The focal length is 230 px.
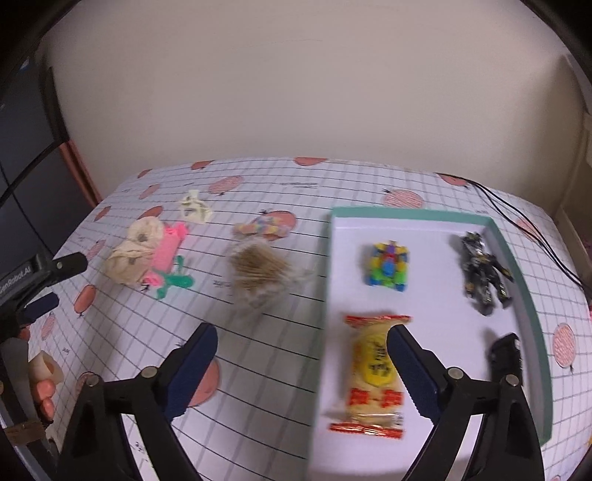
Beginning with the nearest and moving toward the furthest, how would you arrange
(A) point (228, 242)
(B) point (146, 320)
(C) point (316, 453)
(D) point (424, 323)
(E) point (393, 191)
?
1. (C) point (316, 453)
2. (D) point (424, 323)
3. (B) point (146, 320)
4. (A) point (228, 242)
5. (E) point (393, 191)

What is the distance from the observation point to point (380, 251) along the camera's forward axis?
0.211m

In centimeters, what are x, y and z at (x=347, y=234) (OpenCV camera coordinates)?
(5.8, -3.3, 27.6)

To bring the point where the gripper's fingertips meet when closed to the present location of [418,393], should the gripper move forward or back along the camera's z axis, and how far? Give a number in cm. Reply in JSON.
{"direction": "back", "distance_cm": 6.0}

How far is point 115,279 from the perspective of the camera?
0.255 metres

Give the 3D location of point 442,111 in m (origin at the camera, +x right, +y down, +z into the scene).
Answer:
(0.275, -0.287, 0.303)

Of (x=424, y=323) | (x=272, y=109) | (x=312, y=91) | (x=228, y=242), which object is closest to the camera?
(x=424, y=323)

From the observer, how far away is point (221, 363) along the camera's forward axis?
0.625ft

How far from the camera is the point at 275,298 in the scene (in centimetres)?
23.3

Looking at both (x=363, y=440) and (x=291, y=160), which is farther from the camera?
(x=291, y=160)

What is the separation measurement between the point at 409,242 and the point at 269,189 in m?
0.243

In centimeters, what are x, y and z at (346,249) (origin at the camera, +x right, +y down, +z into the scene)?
(5.3, -1.3, 26.0)

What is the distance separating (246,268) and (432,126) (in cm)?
43.0

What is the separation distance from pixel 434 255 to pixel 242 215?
27.5cm

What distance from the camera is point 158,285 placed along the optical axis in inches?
10.33

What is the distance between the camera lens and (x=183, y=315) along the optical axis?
230mm

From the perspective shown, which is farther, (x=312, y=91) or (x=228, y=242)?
(x=312, y=91)

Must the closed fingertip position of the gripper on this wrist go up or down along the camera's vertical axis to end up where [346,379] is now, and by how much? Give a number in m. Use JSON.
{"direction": "down", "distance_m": 0.062}

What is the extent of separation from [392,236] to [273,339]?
0.599 ft

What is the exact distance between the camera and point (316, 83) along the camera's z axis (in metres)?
0.352

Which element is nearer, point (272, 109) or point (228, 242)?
point (228, 242)

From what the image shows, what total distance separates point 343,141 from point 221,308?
0.398 meters

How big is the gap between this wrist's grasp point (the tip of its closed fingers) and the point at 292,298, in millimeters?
102

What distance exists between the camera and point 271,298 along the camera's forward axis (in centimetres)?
23.3

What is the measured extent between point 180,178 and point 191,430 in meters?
0.534

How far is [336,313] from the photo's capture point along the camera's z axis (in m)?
0.209

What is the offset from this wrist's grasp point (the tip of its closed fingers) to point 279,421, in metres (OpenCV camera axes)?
(-0.018, 0.094, 0.022)
